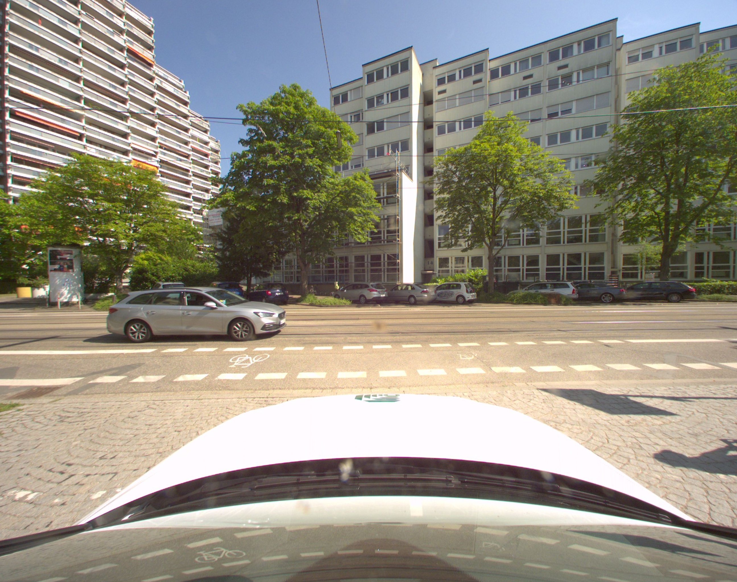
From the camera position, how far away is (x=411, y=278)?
28819 millimetres

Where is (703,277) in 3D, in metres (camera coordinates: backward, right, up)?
(-28.05, 33.52, 1.22)

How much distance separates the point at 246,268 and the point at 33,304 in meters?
15.6

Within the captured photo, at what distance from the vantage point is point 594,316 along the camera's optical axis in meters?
11.1

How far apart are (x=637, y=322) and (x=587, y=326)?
2365mm

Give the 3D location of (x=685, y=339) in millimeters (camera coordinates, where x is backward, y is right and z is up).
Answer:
(-6915, 7809, -1234)

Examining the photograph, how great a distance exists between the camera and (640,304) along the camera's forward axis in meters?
17.0

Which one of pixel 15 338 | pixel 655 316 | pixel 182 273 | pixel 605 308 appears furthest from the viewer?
pixel 182 273

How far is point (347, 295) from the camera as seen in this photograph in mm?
19276

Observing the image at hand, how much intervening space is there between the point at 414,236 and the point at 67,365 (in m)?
27.3

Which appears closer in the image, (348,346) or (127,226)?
(348,346)

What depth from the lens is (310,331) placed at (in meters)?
8.45

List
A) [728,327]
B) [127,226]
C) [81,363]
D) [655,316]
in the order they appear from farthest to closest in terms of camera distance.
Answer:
[127,226]
[655,316]
[728,327]
[81,363]

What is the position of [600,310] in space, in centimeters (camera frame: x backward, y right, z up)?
(-1327, 1094, -100)

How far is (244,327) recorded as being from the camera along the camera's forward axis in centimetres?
765

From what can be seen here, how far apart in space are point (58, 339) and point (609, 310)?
20.9 meters

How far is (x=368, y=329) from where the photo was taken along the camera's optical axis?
8829 mm

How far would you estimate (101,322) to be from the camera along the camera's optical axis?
741cm

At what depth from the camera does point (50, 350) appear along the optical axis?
6.70 metres

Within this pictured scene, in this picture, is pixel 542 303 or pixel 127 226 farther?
pixel 127 226

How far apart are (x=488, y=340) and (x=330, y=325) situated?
5.18m

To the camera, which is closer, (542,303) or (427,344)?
(427,344)

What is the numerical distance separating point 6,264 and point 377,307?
4422 cm
